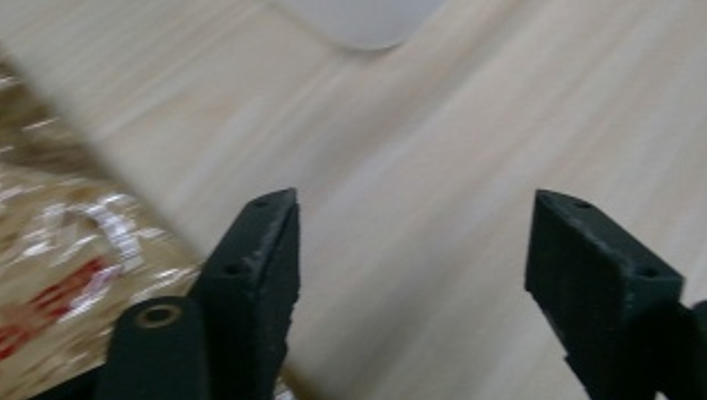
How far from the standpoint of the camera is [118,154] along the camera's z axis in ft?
0.568

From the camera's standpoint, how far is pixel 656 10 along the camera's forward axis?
7.50 inches

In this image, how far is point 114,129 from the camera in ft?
0.579

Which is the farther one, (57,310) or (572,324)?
(57,310)

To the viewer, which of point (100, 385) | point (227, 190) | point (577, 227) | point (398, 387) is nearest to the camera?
point (100, 385)

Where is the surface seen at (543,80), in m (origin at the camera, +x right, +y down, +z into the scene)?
(0.071, -0.045, 0.180)

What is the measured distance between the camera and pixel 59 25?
0.194 metres

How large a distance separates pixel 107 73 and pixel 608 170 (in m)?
0.186

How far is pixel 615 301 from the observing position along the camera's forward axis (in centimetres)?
7.2

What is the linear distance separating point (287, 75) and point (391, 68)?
3.9cm

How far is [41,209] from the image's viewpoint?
0.164 m

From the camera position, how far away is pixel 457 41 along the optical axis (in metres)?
0.187

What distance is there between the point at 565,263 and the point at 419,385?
0.073 meters

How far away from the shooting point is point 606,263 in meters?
0.074

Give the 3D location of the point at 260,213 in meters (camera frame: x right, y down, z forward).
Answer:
(-0.017, 0.002, 0.090)

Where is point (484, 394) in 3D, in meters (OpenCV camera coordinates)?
(0.038, 0.057, 0.142)

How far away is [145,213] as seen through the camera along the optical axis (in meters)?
0.166

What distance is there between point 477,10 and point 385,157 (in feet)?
0.246

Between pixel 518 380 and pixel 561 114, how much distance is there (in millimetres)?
94

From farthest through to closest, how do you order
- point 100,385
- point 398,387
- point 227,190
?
1. point 227,190
2. point 398,387
3. point 100,385

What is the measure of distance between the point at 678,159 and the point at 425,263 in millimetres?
98

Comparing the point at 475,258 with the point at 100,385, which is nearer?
the point at 100,385

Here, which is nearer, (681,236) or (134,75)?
(681,236)
